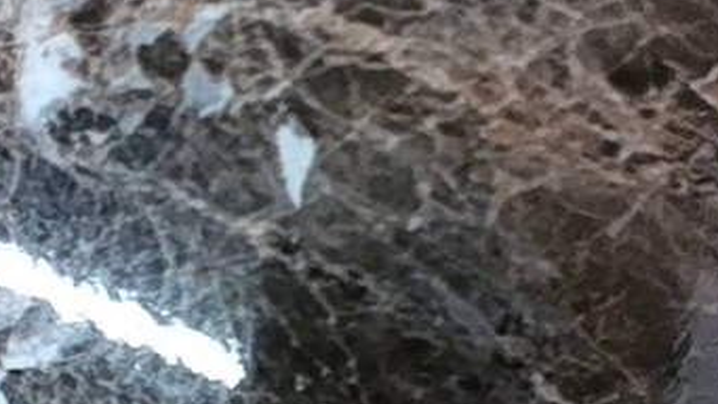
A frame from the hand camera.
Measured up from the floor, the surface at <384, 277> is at 0 mm.
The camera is 70 mm above the floor.
